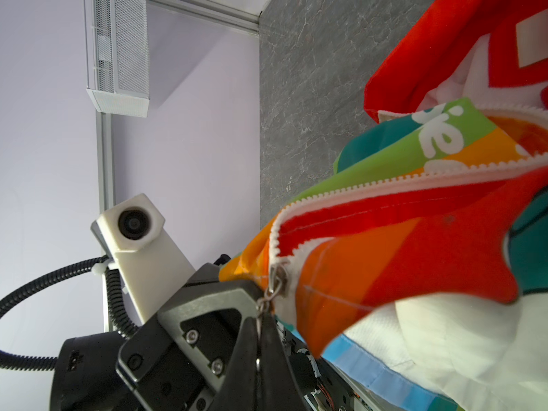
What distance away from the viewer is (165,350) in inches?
5.27

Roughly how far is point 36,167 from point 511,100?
742 millimetres

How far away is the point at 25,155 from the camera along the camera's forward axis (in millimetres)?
450

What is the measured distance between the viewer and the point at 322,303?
77 mm

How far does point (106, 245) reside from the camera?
0.497ft

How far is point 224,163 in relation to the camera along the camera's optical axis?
0.66m

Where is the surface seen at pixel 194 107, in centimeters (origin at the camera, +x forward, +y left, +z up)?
(61.0, 22.1, 25.4)

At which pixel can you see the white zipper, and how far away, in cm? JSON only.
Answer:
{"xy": [388, 186], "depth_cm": 10.6}

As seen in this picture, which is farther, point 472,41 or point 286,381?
point 472,41

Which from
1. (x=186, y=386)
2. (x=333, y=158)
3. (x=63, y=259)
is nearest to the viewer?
(x=186, y=386)

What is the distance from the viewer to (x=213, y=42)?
2.046 feet

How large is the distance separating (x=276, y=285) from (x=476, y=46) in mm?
249

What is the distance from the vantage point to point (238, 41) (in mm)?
656

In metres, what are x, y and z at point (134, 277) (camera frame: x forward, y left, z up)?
(0.150, 0.094, -0.045)

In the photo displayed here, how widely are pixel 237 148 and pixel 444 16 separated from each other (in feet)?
1.79

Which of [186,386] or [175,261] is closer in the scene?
[186,386]

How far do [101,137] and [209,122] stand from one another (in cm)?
26.3

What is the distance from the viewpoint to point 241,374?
0.07 meters
